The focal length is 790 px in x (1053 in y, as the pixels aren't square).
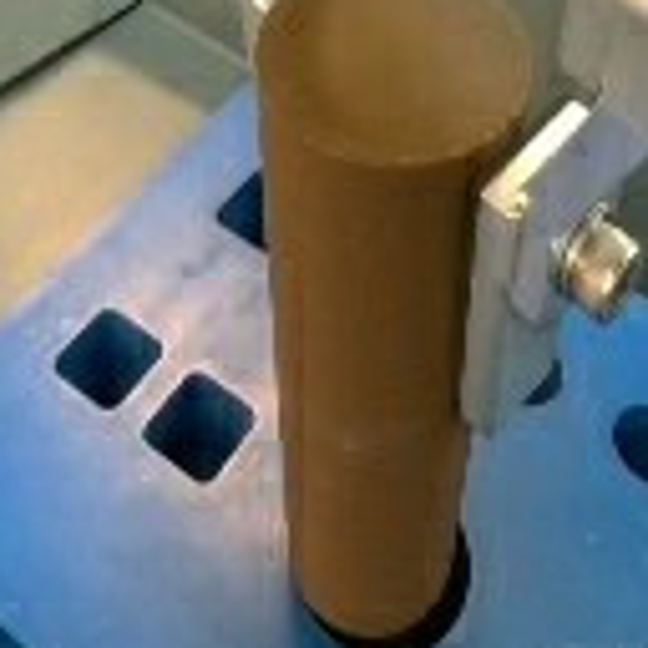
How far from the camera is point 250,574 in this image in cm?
18.7

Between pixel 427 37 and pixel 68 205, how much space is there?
0.821 ft

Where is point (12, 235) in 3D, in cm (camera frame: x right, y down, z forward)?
(-12.3, -2.5, 32.6)

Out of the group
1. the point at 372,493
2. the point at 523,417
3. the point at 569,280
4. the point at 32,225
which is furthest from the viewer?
the point at 32,225

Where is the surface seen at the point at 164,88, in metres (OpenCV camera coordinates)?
(-0.074, -0.082, 0.388)

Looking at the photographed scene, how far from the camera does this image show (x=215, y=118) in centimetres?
28.8

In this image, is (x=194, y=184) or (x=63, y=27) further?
(x=63, y=27)

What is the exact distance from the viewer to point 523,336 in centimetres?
12.1

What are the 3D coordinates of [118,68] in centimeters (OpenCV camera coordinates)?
(-9.7, -9.0, 39.5)

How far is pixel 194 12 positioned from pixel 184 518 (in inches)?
10.52

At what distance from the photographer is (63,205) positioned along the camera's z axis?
33.8 centimetres

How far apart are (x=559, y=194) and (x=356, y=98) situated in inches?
1.15

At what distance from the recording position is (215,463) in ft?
0.764

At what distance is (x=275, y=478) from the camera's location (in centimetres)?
20.2

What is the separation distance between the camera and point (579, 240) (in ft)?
0.351

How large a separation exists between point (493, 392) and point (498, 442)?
0.094 metres

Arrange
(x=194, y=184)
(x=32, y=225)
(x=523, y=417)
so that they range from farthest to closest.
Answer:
(x=32, y=225)
(x=194, y=184)
(x=523, y=417)

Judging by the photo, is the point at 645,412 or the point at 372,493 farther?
the point at 645,412

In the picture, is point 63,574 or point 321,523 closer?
point 321,523

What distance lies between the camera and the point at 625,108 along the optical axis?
10.2cm

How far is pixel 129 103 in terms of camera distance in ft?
1.246

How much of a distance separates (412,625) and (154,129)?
0.240m

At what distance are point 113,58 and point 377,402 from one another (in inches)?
12.30
